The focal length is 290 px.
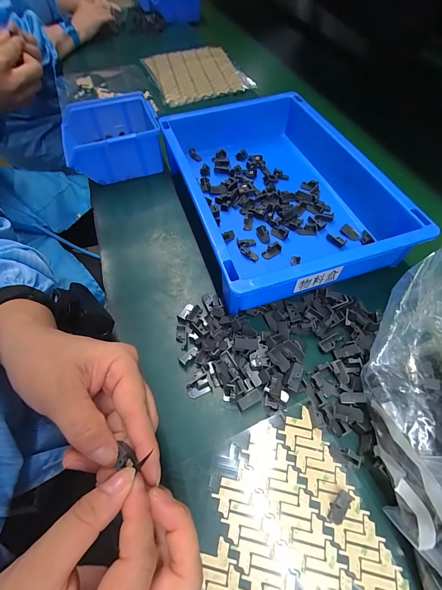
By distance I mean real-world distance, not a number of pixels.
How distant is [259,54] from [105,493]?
924 mm

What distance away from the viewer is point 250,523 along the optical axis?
0.679 feet

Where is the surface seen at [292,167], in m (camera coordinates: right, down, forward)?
(0.108, -0.193, 0.432)

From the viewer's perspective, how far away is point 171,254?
0.353 meters

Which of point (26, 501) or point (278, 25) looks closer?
point (26, 501)

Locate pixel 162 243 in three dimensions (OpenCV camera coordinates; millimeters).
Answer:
(-75, -66, 363)

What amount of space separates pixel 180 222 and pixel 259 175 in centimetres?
12.9

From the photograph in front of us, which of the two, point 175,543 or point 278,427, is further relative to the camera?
point 278,427

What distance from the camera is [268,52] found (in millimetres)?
721

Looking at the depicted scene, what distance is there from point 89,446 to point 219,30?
102.8 centimetres

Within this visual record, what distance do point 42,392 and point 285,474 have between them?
0.183 meters

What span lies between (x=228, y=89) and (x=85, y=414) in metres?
0.630

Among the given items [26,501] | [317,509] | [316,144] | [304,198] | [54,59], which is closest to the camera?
[317,509]

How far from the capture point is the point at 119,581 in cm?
12.4

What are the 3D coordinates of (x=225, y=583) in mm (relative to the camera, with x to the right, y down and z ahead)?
(3, 193, 191)

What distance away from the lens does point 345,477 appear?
22.1cm

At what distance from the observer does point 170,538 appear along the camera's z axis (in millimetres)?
146

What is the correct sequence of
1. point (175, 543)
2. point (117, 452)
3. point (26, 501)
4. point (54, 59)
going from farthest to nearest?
point (54, 59)
point (26, 501)
point (117, 452)
point (175, 543)

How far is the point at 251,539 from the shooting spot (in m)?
0.202

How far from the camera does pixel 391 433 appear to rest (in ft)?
0.643

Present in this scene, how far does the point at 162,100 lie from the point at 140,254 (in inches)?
15.36

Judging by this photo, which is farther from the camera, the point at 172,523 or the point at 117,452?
the point at 117,452

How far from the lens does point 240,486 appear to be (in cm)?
21.8
